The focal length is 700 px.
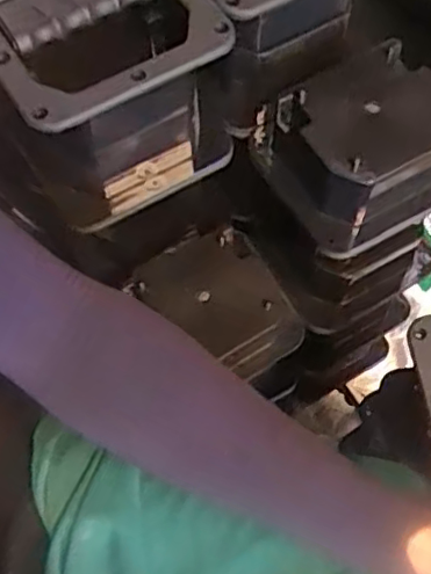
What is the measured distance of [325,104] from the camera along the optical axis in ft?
1.788

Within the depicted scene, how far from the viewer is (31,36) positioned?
0.492m

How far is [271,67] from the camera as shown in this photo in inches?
22.57

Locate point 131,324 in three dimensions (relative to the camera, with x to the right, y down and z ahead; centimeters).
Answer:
(-4.7, 2.3, 40.1)

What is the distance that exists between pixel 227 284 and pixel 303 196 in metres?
0.122

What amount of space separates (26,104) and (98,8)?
3.84 inches

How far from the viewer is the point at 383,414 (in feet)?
1.961

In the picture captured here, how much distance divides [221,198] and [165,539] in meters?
0.341

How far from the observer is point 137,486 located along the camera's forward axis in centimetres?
42.7

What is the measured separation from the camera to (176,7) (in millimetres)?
517

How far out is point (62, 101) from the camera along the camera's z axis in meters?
0.460

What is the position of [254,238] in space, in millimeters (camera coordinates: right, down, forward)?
(38, -43, 670)

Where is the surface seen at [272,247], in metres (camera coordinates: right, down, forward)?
(0.054, -0.034, 0.666)

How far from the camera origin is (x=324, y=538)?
37.3cm

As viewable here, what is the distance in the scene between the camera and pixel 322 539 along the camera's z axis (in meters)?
0.374
